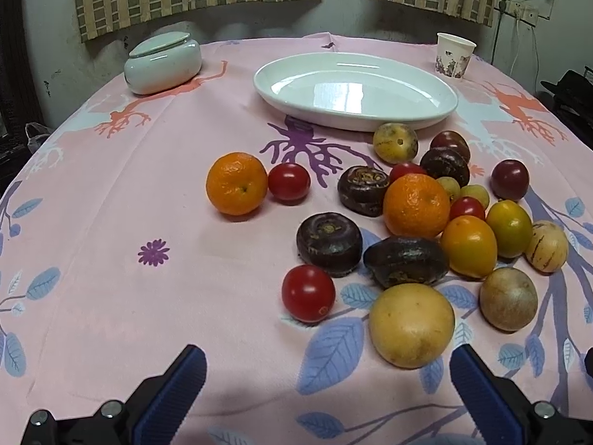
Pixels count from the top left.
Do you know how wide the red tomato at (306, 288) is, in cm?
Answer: 2.9 cm.
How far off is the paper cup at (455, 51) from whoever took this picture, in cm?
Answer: 38.5 cm.
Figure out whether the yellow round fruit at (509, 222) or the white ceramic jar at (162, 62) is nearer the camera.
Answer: The yellow round fruit.
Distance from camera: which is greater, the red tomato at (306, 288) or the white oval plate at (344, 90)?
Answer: The white oval plate.
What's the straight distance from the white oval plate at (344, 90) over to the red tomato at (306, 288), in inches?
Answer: 12.3 in.
